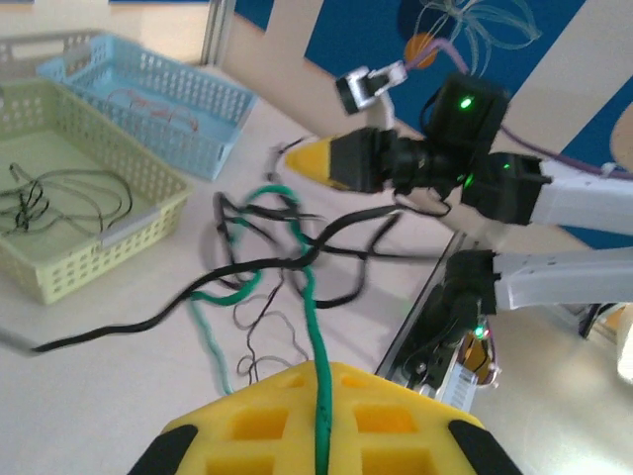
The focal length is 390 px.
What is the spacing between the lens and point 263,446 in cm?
6.0

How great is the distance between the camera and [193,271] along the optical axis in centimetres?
51.3

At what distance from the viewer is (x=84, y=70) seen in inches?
25.80

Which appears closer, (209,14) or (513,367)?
(513,367)

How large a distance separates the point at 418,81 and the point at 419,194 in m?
0.23

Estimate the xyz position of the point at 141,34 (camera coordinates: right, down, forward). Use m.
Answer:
(-0.355, -0.411, 0.780)

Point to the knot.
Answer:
[303,259]

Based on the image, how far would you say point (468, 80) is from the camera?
342 millimetres

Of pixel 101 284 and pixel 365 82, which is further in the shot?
pixel 101 284

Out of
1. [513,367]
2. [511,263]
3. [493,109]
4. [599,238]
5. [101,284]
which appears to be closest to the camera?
[493,109]

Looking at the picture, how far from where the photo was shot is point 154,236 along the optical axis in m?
0.51

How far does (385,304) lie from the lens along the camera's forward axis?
603mm

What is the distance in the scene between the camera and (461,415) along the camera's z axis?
0.07 m

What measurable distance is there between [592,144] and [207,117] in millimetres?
701

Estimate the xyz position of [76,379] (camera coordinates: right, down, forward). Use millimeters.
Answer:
(-235, 139, 377)

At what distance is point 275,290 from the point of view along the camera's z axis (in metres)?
0.54

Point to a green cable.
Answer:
(321, 395)

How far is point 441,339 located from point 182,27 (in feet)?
2.72

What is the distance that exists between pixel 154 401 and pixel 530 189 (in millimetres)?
436
